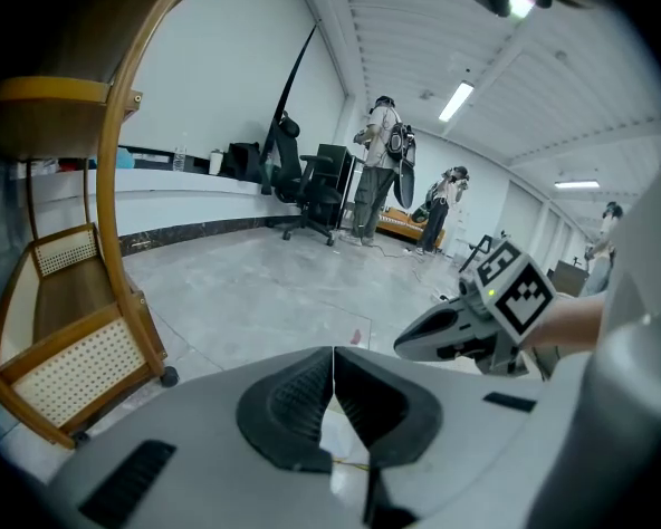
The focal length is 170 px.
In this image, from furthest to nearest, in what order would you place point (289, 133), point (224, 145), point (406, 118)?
point (406, 118)
point (289, 133)
point (224, 145)

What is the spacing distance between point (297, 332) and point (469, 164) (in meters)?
5.054

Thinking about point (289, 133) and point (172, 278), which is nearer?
point (172, 278)

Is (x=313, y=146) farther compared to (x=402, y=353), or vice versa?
(x=313, y=146)

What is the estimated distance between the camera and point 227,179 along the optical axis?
38.12 inches

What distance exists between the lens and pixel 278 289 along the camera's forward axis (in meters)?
0.669

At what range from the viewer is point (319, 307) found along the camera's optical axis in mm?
632

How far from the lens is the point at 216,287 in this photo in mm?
559

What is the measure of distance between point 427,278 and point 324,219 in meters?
1.334

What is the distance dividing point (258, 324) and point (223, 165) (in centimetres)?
123.6

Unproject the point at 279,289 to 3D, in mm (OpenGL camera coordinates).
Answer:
(-208, -103, -671)

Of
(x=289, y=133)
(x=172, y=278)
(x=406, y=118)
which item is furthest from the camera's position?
(x=406, y=118)

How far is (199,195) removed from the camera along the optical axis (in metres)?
0.820

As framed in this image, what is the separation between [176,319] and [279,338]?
0.999ft

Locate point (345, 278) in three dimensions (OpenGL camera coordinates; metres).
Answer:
(0.085, -0.079, -0.944)

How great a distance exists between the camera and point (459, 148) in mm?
3030

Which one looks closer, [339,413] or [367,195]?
[339,413]

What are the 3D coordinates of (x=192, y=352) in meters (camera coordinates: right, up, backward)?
(-0.326, -0.210, -0.308)

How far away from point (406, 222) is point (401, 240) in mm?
433

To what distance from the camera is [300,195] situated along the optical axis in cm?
130.0

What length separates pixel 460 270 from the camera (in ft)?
7.025

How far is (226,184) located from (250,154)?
29.4 centimetres

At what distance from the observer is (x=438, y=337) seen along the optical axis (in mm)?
170
